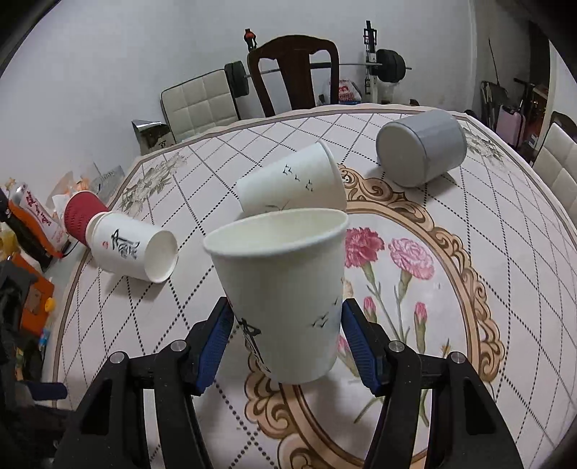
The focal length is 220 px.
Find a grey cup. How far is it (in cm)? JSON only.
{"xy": [420, 145], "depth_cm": 16.9}
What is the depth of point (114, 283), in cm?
21.3
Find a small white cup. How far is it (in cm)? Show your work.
Position in the image: (292, 180)
Opposite edges: (240, 204), (340, 172)
Size in the image = sqrt((340 - 240)^2 + (204 - 172)^2) = 105 px
Physical size ≈ 8.7 cm
Distance from the camera = focal length * physical size / size in the image = 220 * 8.7 / 105 = 18.2 cm
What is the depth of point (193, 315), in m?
0.175
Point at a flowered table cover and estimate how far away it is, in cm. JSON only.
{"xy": [468, 274], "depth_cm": 14.9}
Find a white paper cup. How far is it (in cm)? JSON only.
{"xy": [284, 288], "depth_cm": 7.8}
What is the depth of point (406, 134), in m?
0.176
